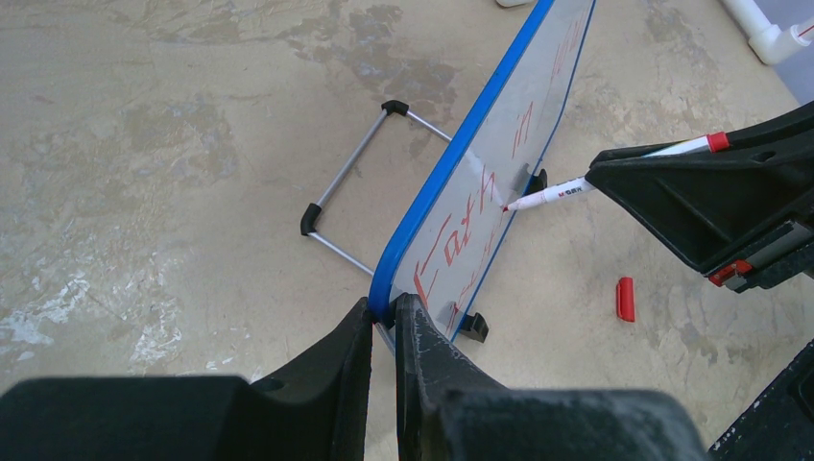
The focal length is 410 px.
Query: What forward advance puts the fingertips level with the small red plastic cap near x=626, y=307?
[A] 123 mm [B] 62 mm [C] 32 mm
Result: A
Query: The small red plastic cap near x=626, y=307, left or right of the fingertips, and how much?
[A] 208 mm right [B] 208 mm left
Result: A
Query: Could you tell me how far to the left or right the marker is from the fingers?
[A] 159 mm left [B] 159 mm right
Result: B
